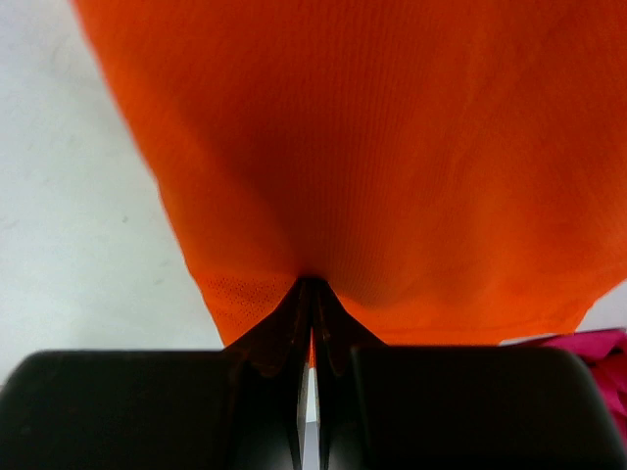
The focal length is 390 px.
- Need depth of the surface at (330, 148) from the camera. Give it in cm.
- About 9.6 cm.
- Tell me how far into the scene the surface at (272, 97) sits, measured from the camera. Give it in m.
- About 0.084 m.
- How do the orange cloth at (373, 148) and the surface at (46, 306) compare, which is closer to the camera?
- The orange cloth at (373, 148).
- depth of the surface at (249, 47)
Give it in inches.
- About 2.9 in.
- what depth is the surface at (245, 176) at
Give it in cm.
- About 10.3 cm.
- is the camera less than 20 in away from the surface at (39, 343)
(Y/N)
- Y.
